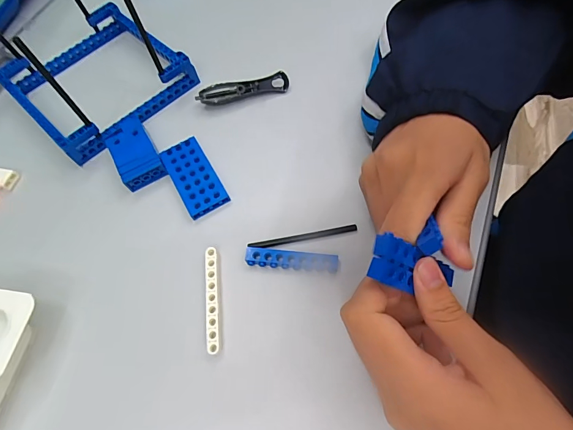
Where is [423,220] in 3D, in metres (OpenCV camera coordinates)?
(0.069, 0.003, 0.181)

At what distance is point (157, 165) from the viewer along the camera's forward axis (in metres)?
0.29

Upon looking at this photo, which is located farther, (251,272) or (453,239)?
(251,272)

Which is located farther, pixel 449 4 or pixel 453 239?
pixel 449 4

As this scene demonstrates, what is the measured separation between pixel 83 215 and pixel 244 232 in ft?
0.44

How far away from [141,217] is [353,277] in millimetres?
170

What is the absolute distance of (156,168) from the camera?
29.2 cm

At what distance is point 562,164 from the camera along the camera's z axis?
0.24 metres

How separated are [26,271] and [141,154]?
0.12m

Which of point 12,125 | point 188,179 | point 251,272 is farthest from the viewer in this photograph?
point 12,125

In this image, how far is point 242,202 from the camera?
0.28m

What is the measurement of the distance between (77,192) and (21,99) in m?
0.10

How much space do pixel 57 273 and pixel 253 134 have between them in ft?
0.60

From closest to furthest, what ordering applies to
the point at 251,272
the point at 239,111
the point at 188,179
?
the point at 251,272 < the point at 188,179 < the point at 239,111

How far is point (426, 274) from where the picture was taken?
0.563 ft

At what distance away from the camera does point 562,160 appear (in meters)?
0.24

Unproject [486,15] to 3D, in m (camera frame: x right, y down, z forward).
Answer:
(0.147, -0.146, 0.262)

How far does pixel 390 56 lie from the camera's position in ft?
0.86

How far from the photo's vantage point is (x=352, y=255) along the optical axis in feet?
0.84

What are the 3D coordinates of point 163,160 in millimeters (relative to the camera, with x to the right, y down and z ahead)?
(-98, -44, 301)

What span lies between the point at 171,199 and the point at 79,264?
3.23 inches

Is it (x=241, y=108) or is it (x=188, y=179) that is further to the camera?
(x=241, y=108)

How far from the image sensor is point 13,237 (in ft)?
0.98
